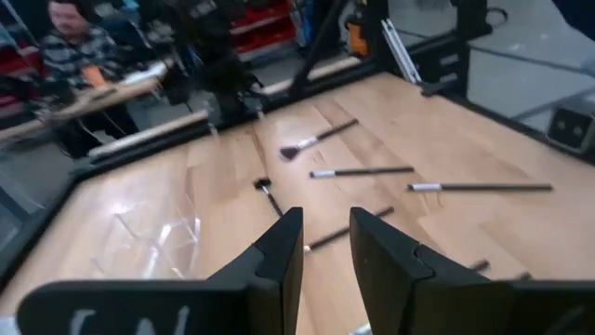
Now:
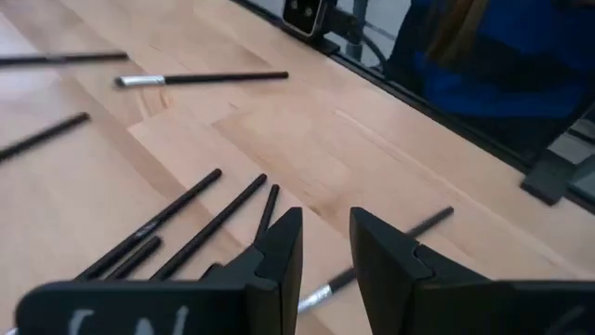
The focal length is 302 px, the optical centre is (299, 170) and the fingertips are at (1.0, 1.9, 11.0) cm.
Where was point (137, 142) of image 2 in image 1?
[423, 229]
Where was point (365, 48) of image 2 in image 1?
out of view
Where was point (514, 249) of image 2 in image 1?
out of view
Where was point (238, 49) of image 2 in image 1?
[502, 164]
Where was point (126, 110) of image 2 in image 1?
[415, 206]
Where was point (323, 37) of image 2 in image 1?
out of view
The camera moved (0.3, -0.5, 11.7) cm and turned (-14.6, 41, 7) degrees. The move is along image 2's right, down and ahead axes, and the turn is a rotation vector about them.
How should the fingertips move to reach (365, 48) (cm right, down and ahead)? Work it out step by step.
Same point in image 1: out of view, so can't triangulate
Depth by eye ≈ 29.4 cm
Right of the camera = (x - centre x) × depth / focal length = (365 - 299) × 29.4 / 302 = 6.4 cm
Down from the camera = (y - centre y) × depth / focal length = (48 - 170) × 29.4 / 302 = -11.9 cm
From the fingertips = (right, down, depth) - fingertips = (6.4, -11.9, 29.4) - (1.0, 1.9, 11.0) = (5.4, -13.8, 18.4) cm
Would closing now pinch that exact spot? no
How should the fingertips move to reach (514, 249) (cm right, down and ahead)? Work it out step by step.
Same point in image 1: out of view, so can't triangulate
Depth by eye ≈ 19.2 cm
Right of the camera ≈ 13.8 cm
Down from the camera ≈ 5.1 cm
From the fingertips = (right, down, depth) - fingertips = (13.8, 5.1, 19.2) - (1.0, 1.9, 11.0) = (12.8, 3.2, 8.2) cm
Would closing now pinch that exact spot? no
